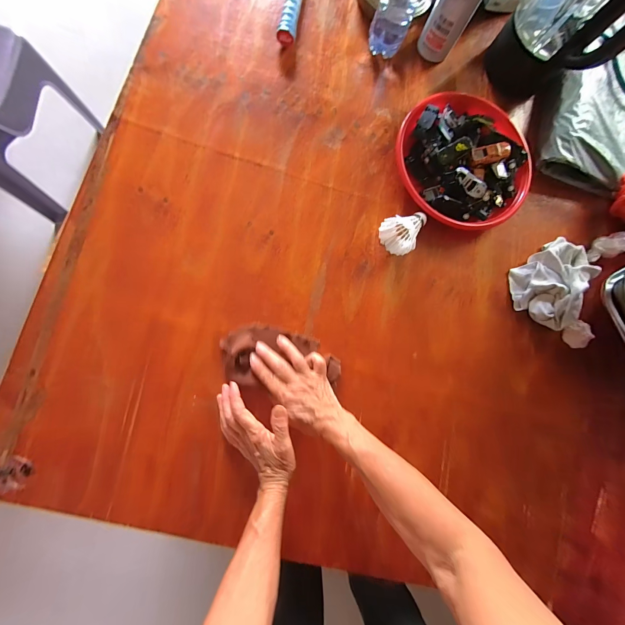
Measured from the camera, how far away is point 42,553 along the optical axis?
1047mm

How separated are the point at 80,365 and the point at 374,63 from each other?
722mm

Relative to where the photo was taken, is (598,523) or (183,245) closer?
(183,245)

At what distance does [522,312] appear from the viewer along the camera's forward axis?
1.726 feet

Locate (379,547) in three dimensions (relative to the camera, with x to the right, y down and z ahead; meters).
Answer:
(0.103, 0.361, 0.455)

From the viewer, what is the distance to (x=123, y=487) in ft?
1.380

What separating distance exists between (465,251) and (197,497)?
1.956 feet

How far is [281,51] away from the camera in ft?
1.739

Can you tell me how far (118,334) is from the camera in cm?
43.8

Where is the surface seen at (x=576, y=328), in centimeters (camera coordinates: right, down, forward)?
(47.3, 2.8, 52.9)

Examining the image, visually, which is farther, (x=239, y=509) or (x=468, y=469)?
(x=468, y=469)

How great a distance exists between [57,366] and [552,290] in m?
0.791

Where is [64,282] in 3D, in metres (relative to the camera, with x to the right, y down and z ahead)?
(-0.367, -0.045, 0.438)

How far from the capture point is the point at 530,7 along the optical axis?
0.496 m

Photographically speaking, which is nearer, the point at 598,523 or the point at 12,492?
the point at 12,492

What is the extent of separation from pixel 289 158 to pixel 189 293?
0.932ft

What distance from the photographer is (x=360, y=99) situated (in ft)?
1.788

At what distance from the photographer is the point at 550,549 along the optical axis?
1.633ft

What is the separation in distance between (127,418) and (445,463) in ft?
1.640

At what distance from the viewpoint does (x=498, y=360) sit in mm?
515

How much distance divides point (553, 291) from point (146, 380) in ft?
2.218
